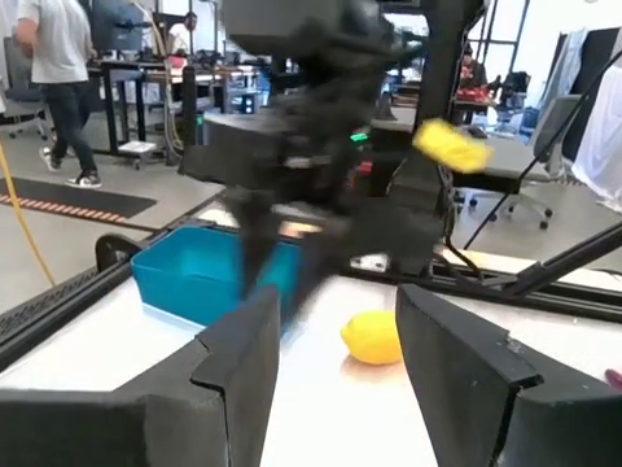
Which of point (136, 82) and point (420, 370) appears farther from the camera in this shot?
point (136, 82)

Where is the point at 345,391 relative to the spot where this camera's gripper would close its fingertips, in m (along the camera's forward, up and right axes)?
(0.285, -0.128, 0.025)

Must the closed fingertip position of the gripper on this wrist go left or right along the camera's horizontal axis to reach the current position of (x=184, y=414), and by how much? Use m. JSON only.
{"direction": "left", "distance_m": 0.021}

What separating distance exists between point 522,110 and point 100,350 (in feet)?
16.377

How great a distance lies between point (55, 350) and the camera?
410mm

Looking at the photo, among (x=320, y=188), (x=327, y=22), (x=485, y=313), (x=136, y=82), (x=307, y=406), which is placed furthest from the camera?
(x=136, y=82)

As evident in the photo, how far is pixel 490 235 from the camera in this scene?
3104mm

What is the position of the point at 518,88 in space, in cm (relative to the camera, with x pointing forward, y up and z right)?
(448.5, 153.2, 220.2)

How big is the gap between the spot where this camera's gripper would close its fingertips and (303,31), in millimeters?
133

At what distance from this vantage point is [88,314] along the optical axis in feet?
1.539

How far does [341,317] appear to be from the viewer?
51.0 centimetres

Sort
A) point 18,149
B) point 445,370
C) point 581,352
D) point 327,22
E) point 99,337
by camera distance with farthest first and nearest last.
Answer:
point 18,149
point 581,352
point 99,337
point 327,22
point 445,370

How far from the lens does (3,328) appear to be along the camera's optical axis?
0.870 metres

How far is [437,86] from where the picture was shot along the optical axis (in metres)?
0.493

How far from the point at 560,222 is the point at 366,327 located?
3.619 meters

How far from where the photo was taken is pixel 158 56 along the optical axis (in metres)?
4.047

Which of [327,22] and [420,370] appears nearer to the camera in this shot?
[420,370]

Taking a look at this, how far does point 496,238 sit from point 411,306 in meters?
3.242

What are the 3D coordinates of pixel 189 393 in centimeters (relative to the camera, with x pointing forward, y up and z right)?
(5.6, -2.2, -1.6)

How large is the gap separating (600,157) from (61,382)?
4863 millimetres

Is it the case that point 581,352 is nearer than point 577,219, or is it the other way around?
point 581,352

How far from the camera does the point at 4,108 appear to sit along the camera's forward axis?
4.730 m

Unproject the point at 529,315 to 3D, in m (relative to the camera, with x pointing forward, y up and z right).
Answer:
(0.543, -0.106, 0.281)

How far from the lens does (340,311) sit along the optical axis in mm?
519

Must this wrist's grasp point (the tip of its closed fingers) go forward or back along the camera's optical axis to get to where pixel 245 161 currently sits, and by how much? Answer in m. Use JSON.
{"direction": "forward", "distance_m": 0.105}

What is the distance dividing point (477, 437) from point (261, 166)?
0.165 m

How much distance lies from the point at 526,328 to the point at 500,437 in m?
0.516
